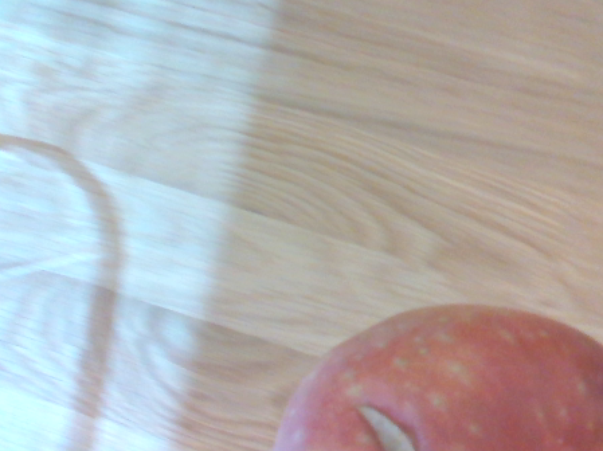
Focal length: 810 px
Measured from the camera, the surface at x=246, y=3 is 36 centimetres away.
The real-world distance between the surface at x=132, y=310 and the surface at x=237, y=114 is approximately 10 centimetres.
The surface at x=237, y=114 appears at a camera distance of 35 centimetres.
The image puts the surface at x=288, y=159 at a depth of 35 centimetres.
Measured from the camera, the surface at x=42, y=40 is 36 centimetres away.
